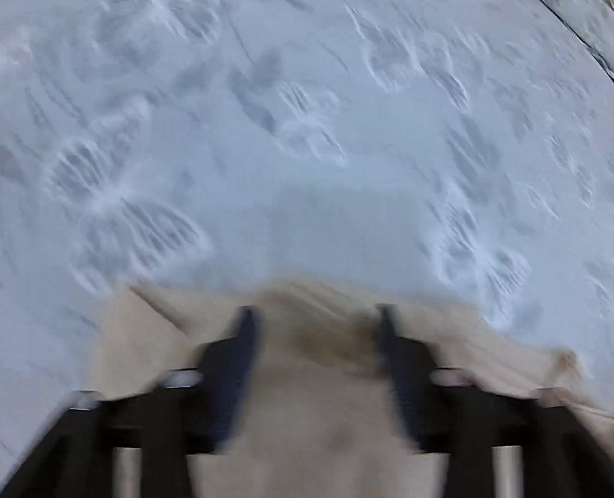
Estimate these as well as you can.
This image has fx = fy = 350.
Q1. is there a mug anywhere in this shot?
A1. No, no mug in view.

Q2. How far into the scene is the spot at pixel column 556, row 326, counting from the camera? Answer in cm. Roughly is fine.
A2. 25

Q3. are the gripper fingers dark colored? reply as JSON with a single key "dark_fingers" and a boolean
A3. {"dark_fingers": true}

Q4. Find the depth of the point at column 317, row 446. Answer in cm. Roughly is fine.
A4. 16

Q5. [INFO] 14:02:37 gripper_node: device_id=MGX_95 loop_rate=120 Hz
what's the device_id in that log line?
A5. The device_id is MGX_95.

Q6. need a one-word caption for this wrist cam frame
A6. Fabric

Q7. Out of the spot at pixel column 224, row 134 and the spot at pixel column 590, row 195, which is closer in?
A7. spot at pixel column 224, row 134

